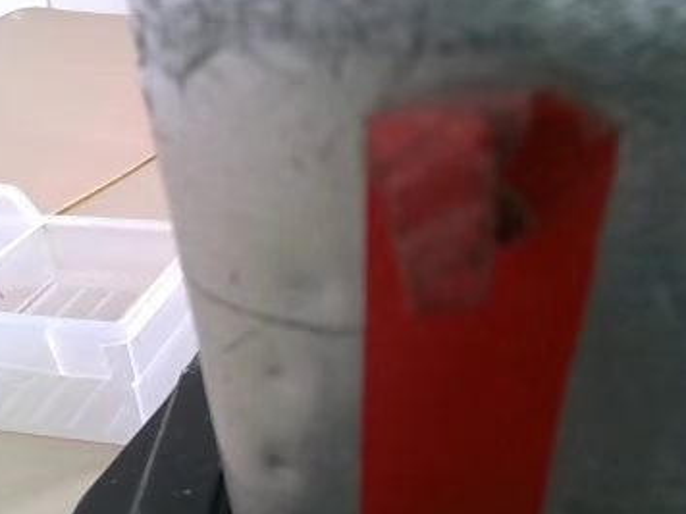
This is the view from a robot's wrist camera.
viewer distance to the point at (677,291) (cm):
5.2
direct distance the point at (249,208)–the point at (555,156) (cm):
2.3
distance from camera to the point at (249,208) (cm):
5.9
the point at (35,436) farther than the point at (430,41) by (cm):
18.7
the point at (525,370) z distance from camera (cm):
5.7
